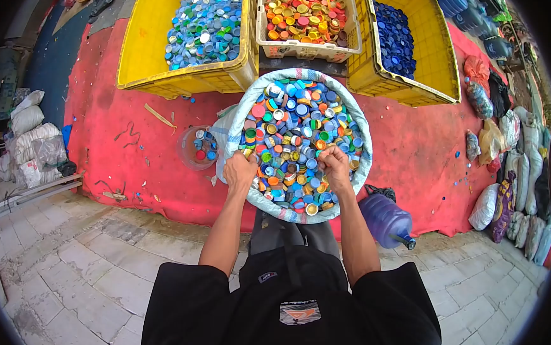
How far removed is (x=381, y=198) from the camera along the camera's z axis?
3.828ft

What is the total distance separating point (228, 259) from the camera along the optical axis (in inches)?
14.84

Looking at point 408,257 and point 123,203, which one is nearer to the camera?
point 408,257

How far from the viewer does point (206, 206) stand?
1309 millimetres

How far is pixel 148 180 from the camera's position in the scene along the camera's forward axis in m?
1.26

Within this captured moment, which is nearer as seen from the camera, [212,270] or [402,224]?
[212,270]

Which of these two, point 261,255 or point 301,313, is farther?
point 261,255

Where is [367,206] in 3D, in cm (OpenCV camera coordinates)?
(59.8, 22.0, 114.7)

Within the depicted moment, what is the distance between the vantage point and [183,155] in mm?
1072

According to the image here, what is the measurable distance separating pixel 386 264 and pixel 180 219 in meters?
1.39

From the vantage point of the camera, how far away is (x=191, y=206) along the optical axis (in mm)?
1305

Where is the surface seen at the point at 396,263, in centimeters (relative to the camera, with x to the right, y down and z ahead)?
(73.9, 54.4, 91.3)

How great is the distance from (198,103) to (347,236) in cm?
118.1

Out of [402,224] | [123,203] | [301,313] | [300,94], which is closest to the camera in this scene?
[301,313]

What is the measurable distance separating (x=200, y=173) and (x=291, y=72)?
0.99 meters

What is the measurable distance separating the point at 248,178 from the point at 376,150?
3.661 ft

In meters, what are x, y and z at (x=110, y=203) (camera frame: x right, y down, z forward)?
(-1.459, 0.272, 1.242)

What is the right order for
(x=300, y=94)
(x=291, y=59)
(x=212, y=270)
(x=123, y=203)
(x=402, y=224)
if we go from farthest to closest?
1. (x=123, y=203)
2. (x=402, y=224)
3. (x=291, y=59)
4. (x=300, y=94)
5. (x=212, y=270)

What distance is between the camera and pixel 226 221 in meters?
0.41

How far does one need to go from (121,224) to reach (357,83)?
63.49 inches

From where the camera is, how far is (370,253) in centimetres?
36.6

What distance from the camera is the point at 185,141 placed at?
1081 millimetres

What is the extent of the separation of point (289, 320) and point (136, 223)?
4.333ft
